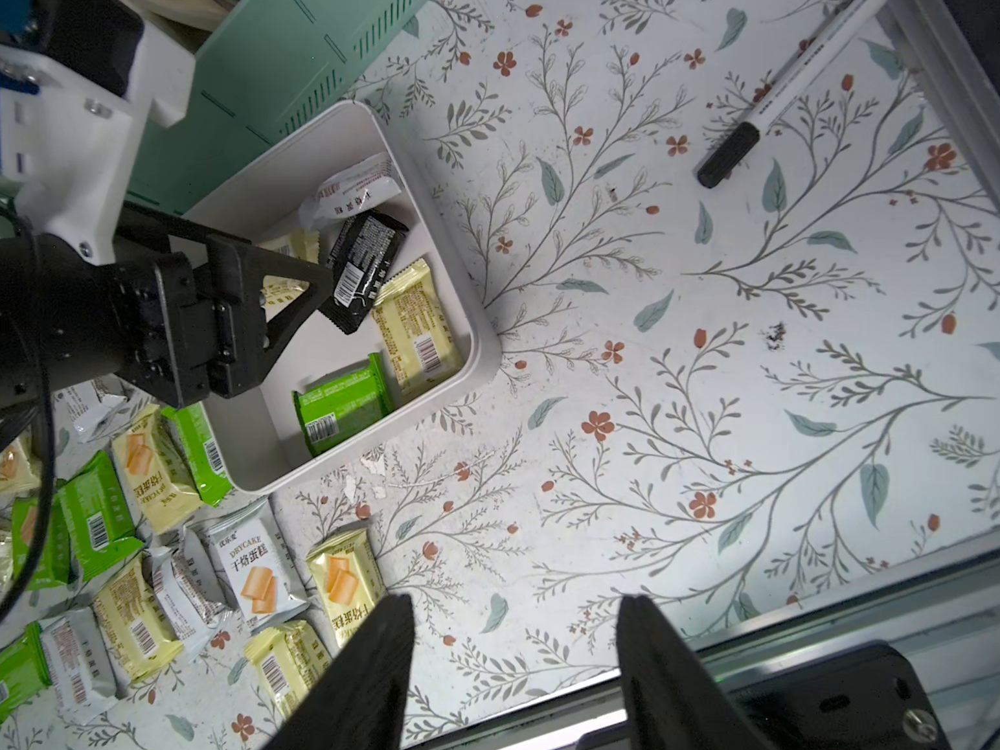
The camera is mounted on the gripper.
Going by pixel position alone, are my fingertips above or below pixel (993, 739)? The fingertips appear above pixel (993, 739) in the photo.
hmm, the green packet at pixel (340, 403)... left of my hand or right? Left, as far as I can tell.
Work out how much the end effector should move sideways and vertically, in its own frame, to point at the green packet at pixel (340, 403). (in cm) Shift 12.9cm to the left and 7.0cm down.
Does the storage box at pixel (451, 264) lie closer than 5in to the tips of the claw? nope
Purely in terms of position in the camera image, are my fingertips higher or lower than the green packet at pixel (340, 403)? The fingertips are lower in the camera image.
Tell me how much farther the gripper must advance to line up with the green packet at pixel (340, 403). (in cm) Approximately 20.3cm.
